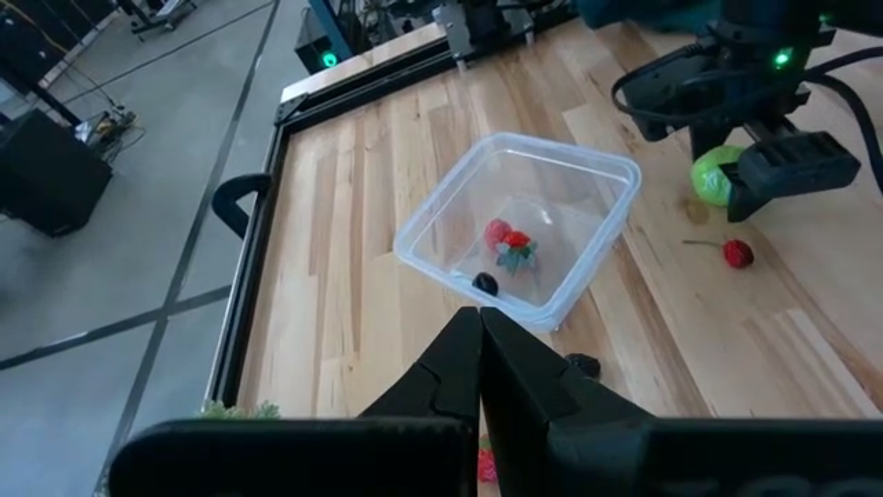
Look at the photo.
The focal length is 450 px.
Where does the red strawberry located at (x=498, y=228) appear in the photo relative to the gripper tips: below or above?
above
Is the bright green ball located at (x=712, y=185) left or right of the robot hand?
right
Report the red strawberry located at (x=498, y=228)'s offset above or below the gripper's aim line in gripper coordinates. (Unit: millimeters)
down: 73
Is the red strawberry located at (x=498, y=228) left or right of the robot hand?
right
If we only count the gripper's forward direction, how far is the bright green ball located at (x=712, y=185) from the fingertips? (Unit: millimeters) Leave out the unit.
265
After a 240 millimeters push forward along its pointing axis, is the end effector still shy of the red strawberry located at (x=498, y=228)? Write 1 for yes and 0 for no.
1
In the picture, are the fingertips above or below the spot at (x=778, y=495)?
above
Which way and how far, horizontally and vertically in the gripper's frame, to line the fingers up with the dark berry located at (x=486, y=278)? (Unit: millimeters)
right: 26, down: 103
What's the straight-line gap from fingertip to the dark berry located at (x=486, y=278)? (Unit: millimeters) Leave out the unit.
294
